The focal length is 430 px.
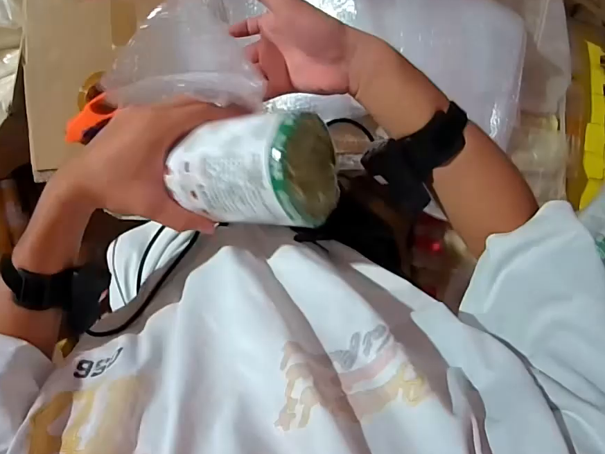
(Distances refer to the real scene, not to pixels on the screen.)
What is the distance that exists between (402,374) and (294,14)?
28.5cm

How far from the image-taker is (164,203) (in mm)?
337

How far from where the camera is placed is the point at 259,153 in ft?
0.937

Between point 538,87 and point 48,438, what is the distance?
1010 mm

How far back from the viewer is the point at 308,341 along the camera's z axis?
294mm

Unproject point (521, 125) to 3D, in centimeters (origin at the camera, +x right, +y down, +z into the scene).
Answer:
(47.4, -21.4, 80.2)

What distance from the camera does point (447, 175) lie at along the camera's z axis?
0.371 meters

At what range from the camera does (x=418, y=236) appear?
1320mm

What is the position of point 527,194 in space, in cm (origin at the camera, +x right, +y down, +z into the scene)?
(21.5, -3.2, 36.3)

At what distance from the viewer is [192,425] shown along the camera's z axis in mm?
233

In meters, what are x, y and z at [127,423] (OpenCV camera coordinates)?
(-0.105, 0.124, 0.231)

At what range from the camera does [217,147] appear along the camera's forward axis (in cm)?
30.6

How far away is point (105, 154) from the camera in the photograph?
31.3 centimetres

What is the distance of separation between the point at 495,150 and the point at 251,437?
31.1 cm

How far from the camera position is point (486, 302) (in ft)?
1.208

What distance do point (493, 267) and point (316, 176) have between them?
7.40 inches
